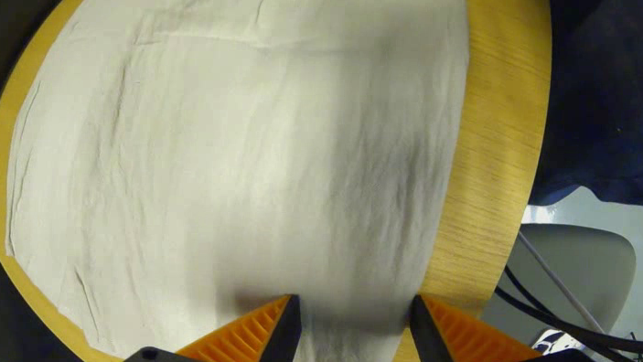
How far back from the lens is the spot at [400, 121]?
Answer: 13.0 centimeters.
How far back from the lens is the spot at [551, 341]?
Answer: 28.7 centimeters.
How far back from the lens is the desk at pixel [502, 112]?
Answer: 12.3 centimeters.
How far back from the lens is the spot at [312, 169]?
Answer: 13.4 centimeters.
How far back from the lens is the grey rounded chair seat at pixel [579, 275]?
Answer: 35.0 centimeters.
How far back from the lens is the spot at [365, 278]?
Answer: 13.4 centimeters.
